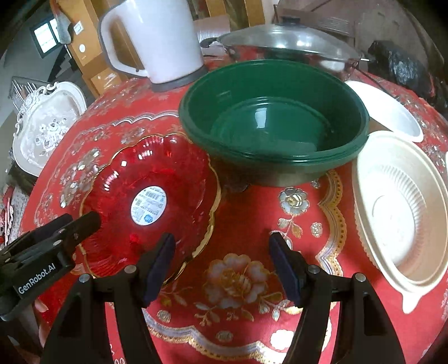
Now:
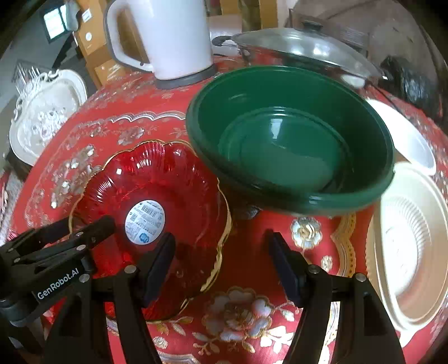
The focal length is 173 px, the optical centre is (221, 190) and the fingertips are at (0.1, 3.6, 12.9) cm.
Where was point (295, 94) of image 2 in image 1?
[278, 83]
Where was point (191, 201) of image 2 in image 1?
[188, 182]
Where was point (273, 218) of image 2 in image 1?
[262, 190]
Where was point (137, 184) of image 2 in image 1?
[141, 174]
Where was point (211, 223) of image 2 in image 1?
[205, 197]
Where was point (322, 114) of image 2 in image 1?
[303, 99]
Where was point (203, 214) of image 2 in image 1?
[198, 192]
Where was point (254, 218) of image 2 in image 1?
[244, 191]
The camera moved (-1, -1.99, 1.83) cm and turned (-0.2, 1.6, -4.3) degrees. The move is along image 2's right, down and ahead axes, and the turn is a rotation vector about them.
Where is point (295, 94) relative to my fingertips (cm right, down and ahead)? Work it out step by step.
Same point in image 1: (278, 83)
Lens distortion: too large to triangulate
Depth ≈ 16.7 cm
Right of the camera ≈ 8.6 cm
Down from the camera ≈ -11.3 cm
Offset = (right, down, depth) - fingertips = (8.6, -11.3, 16.7) - (0.1, 3.6, 12.9) = (8.5, -14.9, 3.8) cm
Between the fingers? no
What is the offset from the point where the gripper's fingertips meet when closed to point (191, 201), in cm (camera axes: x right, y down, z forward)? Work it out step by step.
Same point in image 1: (188, 182)
Lens distortion: small
Without the rotation = (188, 182) rotated by (0.2, -1.6, 4.3) degrees = (184, 179)
Parallax in y = 179 - 201 = -22 px
Pixels from centre = 179 - 190 = -11 px
Depth = (focal length * move down - pixels from centre * move ahead) / parallax = (173 * (-1.99) - (-11) * 1.83) / (-22) = (-344.27 - (-20.13)) / (-22) = -324.14 / (-22) = 14.7 cm
Right of the camera = (x - centre x) * depth / focal length = (191 - 221) * 14.7 / 173 = -2.5 cm
Down from the camera = (y - centre y) * depth / focal length = (201 - 190) * 14.7 / 173 = 0.9 cm
Offset = (right, down, depth) - fingertips = (-2.5, 0.9, 14.7) - (0.1, 3.6, 12.9) = (-2.6, -2.7, 1.8) cm
Between the fingers? no
